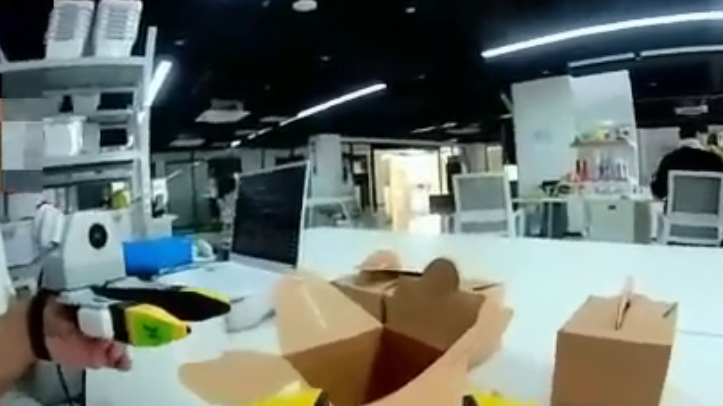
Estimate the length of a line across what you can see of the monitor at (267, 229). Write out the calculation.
Actual size ≈ 22.9 cm
Opposite edges: (264, 263), (274, 169)
Size in pixels = √((274 − 264)² + (263 − 169)²) = 95 px
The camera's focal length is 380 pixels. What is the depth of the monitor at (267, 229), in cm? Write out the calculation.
Depth = focal length × actual size / size in pixels = 380 × 22.9 / 95 = 91.6 cm
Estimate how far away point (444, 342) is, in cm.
26.8
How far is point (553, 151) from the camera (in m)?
4.506
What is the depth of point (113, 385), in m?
0.318
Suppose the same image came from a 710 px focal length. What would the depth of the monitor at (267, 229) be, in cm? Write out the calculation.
Depth = focal length × actual size / size in pixels = 710 × 22.9 / 95 = 171.1 cm
